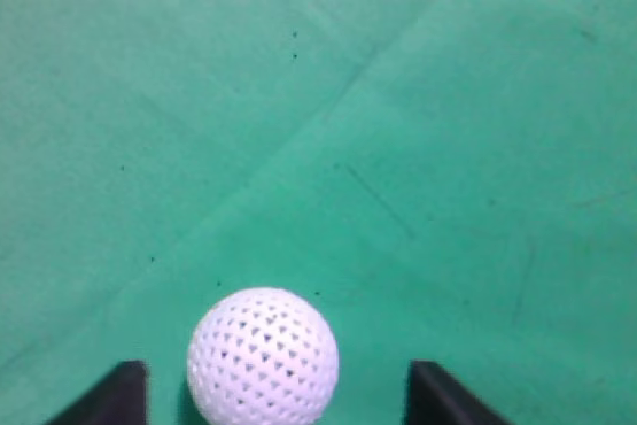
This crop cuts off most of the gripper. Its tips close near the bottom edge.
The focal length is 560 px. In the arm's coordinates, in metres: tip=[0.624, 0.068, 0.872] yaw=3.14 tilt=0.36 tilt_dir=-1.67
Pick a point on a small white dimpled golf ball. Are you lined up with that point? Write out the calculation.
Small white dimpled golf ball: pixel (264, 361)
Spot straight below the gripper: (278, 390)
Error right in the image: about -0.003 m
Error up in the image: about 0.007 m
Image right, in the arm's axes = (cos(yaw), sin(yaw)) = (cos(3.14), sin(3.14)) = (-1.000, 0.002)
Image up, in the arm's axes = (-sin(yaw), cos(yaw)) = (-0.002, -1.000)
Move = error right * image right + error up * image up = -0.003 * (-1.000, 0.002) + 0.007 * (-0.002, -1.000) = (0.003, -0.007) m
Goal = tip + move = (0.624, 0.068) + (0.003, -0.007) = (0.627, 0.061) m
Distance to move = sqrt(0.003^2 + (-0.007)^2) = 0.008 m
Lined up (within 0.02 m)? 0.008 < 0.02, so yes
